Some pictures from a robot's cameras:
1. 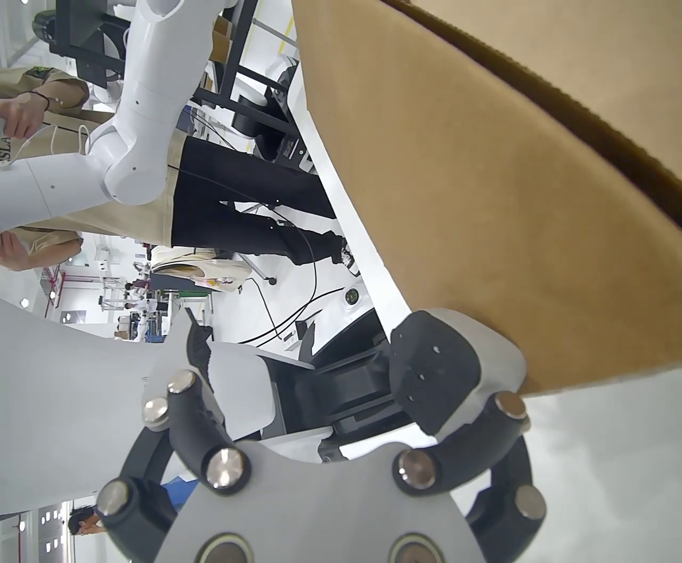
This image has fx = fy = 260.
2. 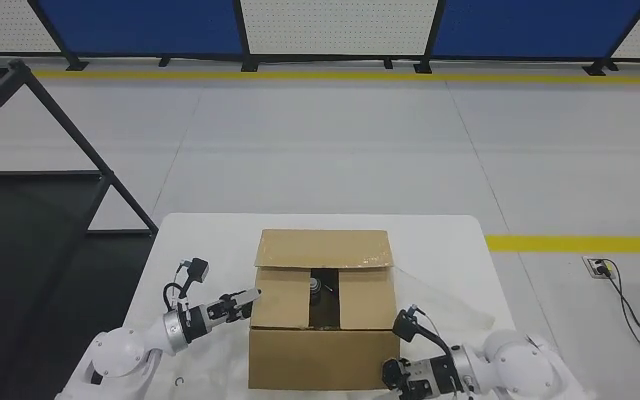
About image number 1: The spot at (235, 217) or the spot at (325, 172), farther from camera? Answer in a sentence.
As for the spot at (235, 217) and the spot at (325, 172), the farther away is the spot at (235, 217).
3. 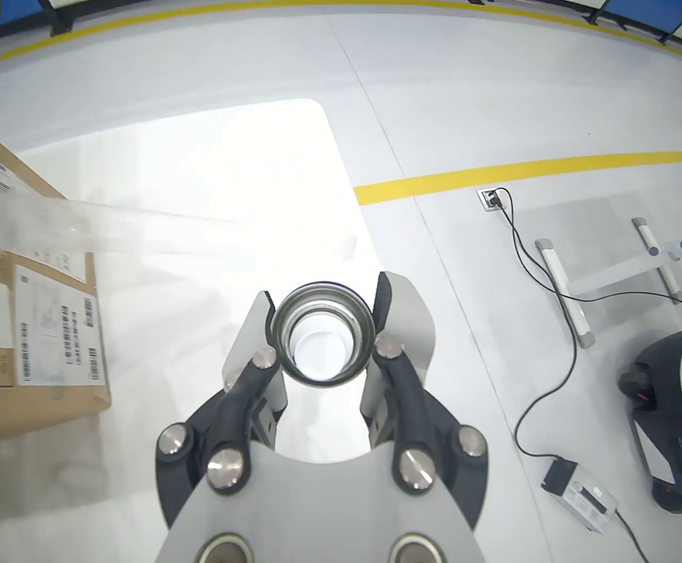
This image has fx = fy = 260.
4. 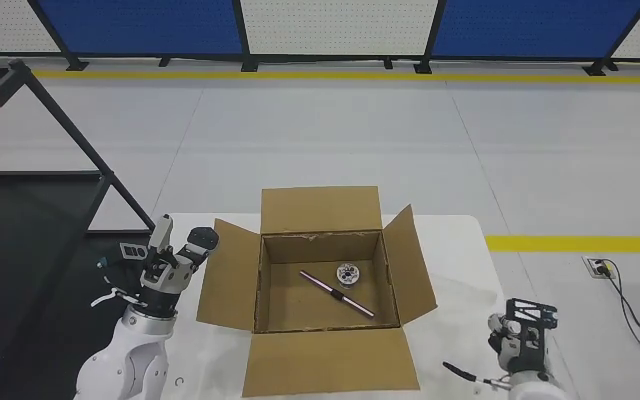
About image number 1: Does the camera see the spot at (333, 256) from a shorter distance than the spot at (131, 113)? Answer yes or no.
No.
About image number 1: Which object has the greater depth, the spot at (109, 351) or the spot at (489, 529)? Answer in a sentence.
Seen from the camera, of the spot at (109, 351) and the spot at (489, 529) the further one is the spot at (109, 351).
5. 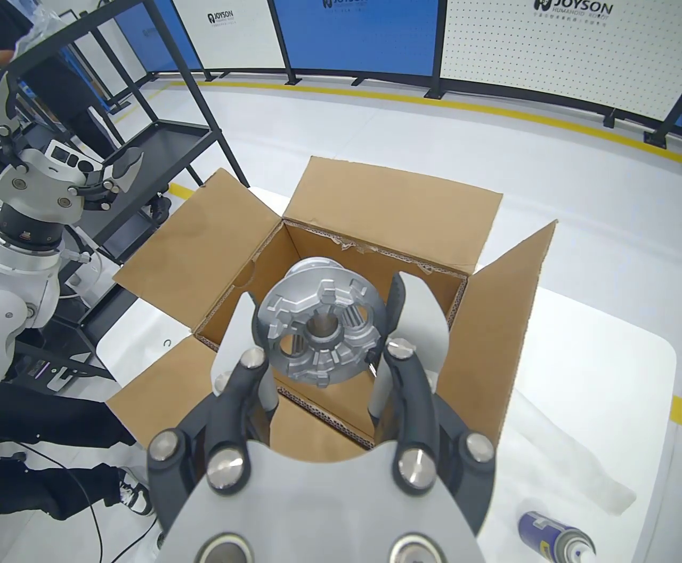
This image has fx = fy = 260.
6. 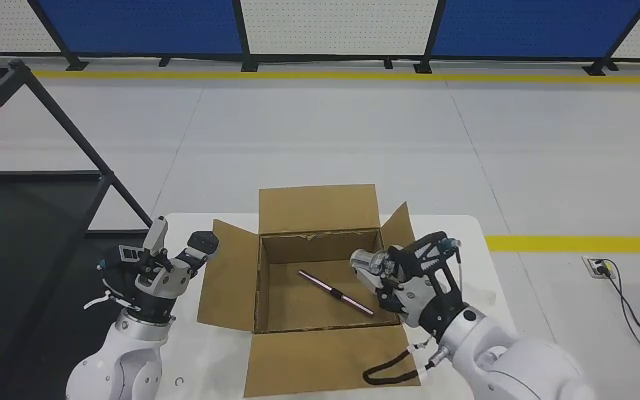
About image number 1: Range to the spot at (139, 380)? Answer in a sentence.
By my estimate, the spot at (139, 380) is 0.337 meters from the camera.
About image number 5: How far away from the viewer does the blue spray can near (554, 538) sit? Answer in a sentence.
The camera's distance to the blue spray can near (554, 538) comes out to 0.242 meters.
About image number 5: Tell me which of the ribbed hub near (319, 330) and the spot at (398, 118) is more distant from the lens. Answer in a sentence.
From the camera's viewpoint, the farther of the ribbed hub near (319, 330) and the spot at (398, 118) is the spot at (398, 118).
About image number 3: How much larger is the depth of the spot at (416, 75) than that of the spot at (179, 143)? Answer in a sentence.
Depth-wise, the spot at (416, 75) exceeds the spot at (179, 143) by 1.030 meters.
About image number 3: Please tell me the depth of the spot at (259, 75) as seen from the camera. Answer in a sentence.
The range from the camera to the spot at (259, 75) is 1.240 meters.
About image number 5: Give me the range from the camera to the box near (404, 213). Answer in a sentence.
From where the picture was taken, the box near (404, 213) is about 0.356 meters away.
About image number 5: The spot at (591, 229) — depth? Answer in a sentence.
From the lens, the spot at (591, 229) is about 1.137 meters away.
